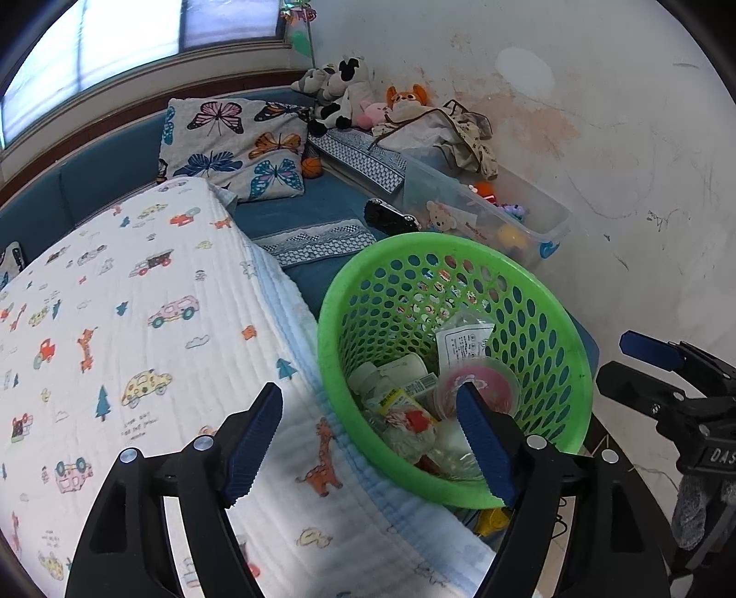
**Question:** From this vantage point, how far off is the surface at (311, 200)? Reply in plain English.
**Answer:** The surface at (311, 200) appears at a camera distance of 35.6 inches.

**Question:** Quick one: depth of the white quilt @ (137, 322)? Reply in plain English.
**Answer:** From the lens, the white quilt @ (137, 322) is about 7.5 inches away.

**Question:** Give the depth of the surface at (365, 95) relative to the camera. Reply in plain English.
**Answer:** Relative to the camera, the surface at (365, 95) sits at a depth of 34.2 inches.

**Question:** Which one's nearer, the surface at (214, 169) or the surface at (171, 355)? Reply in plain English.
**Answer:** Of the surface at (171, 355) and the surface at (214, 169), the one nearer the lens is the surface at (171, 355).

